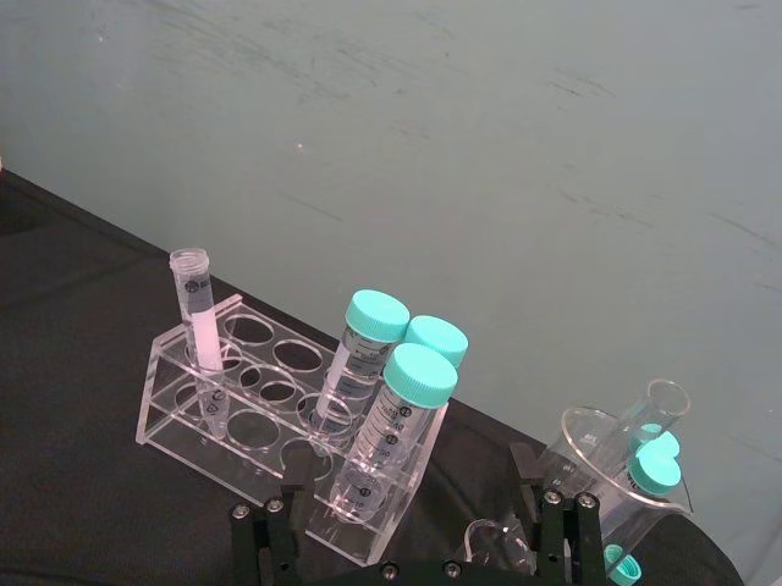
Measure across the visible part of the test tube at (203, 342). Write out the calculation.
Real size ~ 1.6 cm
Opposite edges: (187, 345), (218, 341)
Apparent size = sqrt((218 - 187)**2 + (345 - 341)**2) = 31 px
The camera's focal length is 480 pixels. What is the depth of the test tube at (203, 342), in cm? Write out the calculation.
Distance = focal length * real size / apparent size = 480 * 1.6 / 31 = 24.8 cm
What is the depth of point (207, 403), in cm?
27.7
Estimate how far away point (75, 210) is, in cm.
47.8
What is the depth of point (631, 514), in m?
0.254
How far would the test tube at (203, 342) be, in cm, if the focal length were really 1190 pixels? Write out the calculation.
Distance = focal length * real size / apparent size = 1190 * 1.6 / 31 = 61.4 cm
